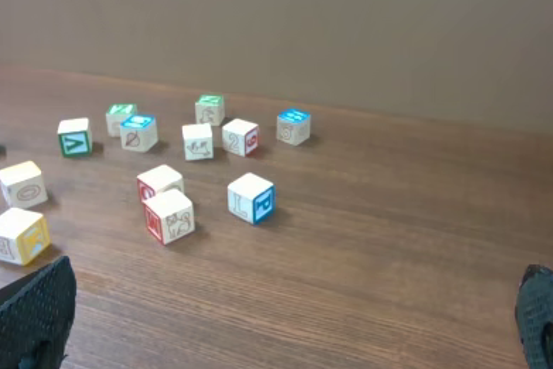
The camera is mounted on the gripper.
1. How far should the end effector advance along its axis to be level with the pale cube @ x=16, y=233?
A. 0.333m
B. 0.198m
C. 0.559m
B
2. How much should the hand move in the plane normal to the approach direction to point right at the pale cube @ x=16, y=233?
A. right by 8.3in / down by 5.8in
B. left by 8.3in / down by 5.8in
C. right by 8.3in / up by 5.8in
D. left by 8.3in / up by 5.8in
B
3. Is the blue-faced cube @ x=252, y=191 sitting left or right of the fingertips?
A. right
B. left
B
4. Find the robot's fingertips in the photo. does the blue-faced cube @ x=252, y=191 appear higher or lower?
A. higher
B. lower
A
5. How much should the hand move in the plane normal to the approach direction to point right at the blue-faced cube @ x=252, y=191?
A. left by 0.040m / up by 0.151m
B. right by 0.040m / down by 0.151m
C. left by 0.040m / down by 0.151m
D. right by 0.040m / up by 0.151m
C
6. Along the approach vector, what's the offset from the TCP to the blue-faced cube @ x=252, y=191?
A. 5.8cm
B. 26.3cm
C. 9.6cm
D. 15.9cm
B
